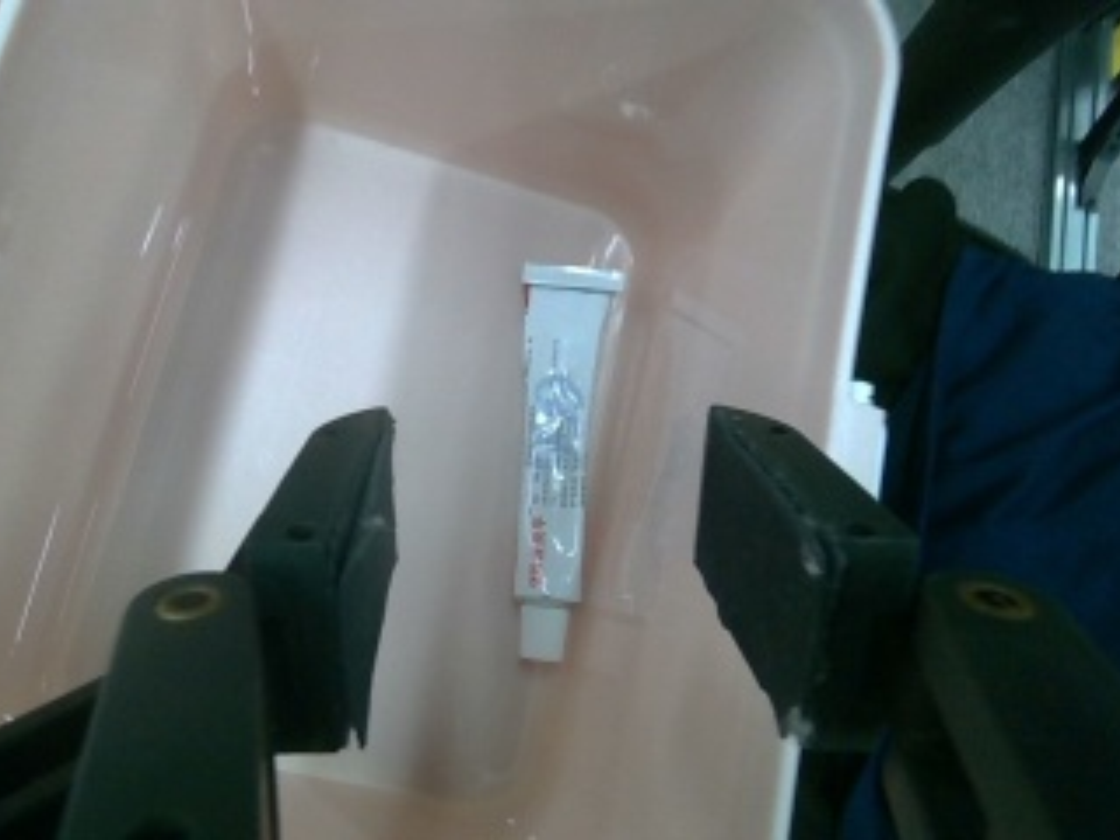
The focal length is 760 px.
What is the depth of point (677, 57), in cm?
19.6
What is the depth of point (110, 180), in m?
0.192
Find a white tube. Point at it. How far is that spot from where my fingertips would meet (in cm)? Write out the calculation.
Where the fingertips would meet: pixel (541, 470), depth ≈ 11.4 cm
White tube: pixel (572, 292), depth ≈ 25.6 cm
Ahead = object depth - fingertip depth = 25.6 - 11.4 = 14.2 cm
Right of the fingertips ≈ 2.3 cm
Down from the fingertips ≈ -5.1 cm
Straight-line distance = √(ahead² + right² + down²) = √(14.2² + 2.3² + (-5.1)²) = 15.3 cm
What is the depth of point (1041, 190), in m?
1.134
